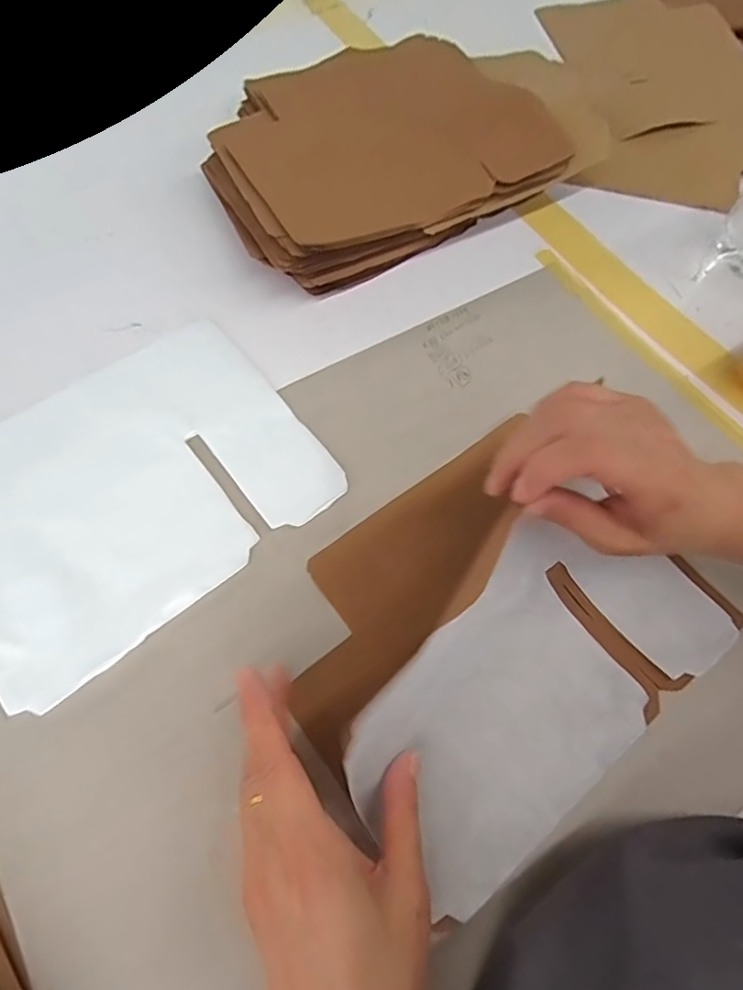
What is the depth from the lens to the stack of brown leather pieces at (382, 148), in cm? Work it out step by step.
Opposite edges: (234, 228), (561, 65)
Actual size across the line of sight ≈ 31.7 cm
Size in the image = √((561 − 234)² + (228 − 65)²) = 365 px
Focal length ≈ 560 px
Distance = focal length × actual size / size in the image = 560 × 31.7 / 365 = 48.6 cm
